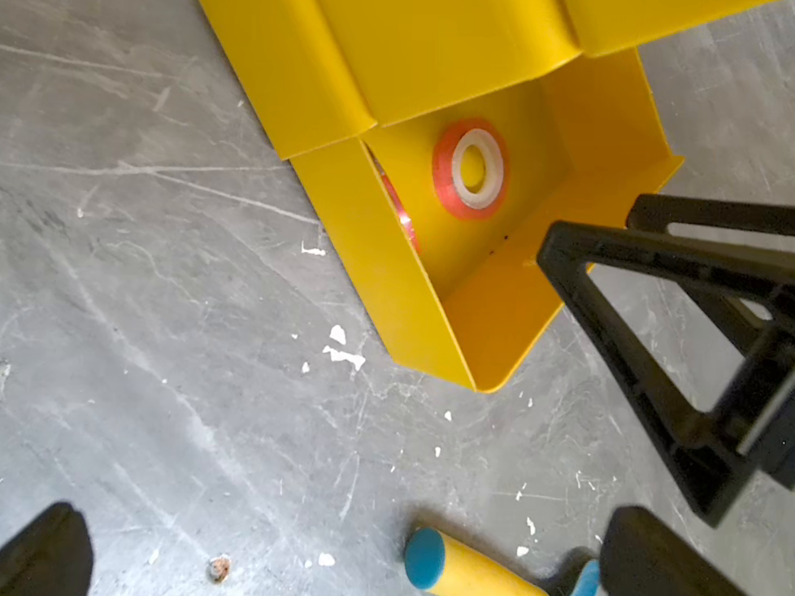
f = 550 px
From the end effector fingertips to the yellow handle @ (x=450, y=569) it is 20.0 cm.
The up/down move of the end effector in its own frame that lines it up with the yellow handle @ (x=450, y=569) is 16.5 cm down.
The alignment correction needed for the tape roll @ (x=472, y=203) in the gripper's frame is 7.4 cm right and 3.6 cm down.
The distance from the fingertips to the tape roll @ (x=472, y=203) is 22.6 cm.
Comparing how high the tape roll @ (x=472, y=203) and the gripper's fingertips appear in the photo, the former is higher.
